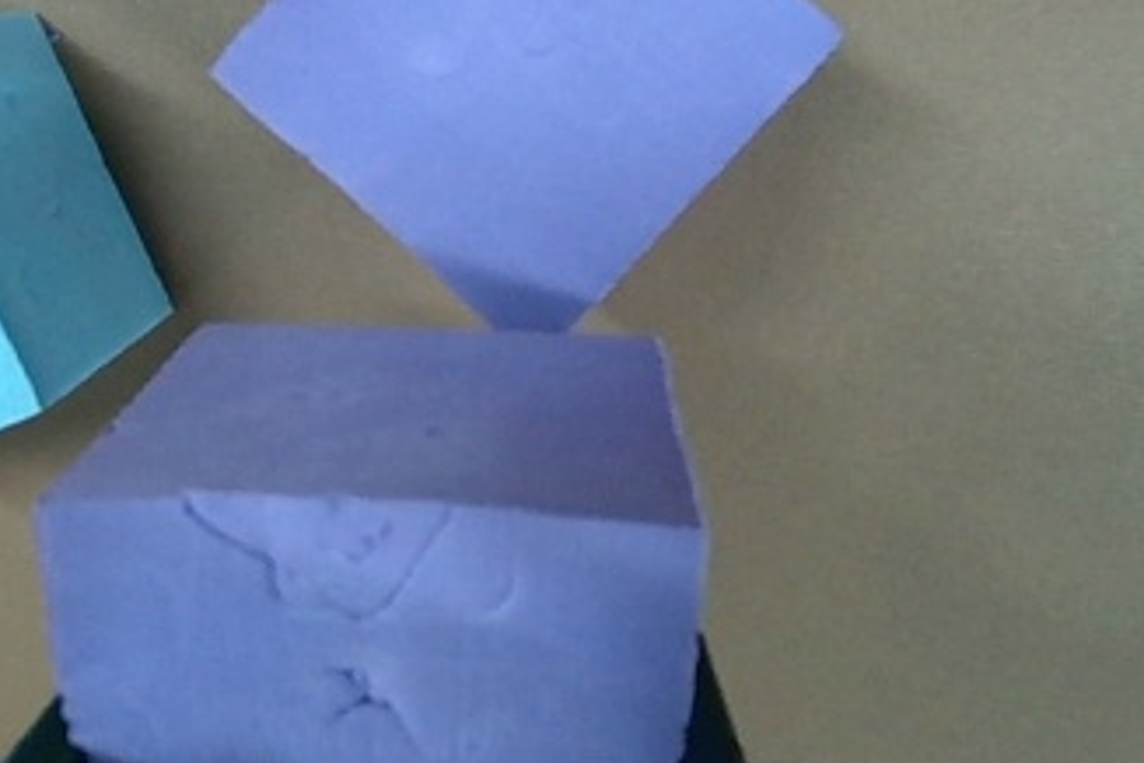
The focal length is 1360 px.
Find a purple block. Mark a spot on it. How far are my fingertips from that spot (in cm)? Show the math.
Where the fingertips would meet: at (398, 741), depth ≈ 16.4 cm
Purple block: at (376, 579), depth ≈ 12.0 cm
Forward = object depth - fingertip depth = 12.0 - 16.4 = -4.4 cm
Right of the fingertips ≈ 0.1 cm
Down from the fingertips ≈ -3.1 cm
Total distance = √(forward² + right² + down²) = √((-4.4)² + 0.1² + (-3.1)²) = 5.4 cm
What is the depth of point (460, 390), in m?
0.145
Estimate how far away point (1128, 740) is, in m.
0.253
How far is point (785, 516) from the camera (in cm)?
25.0
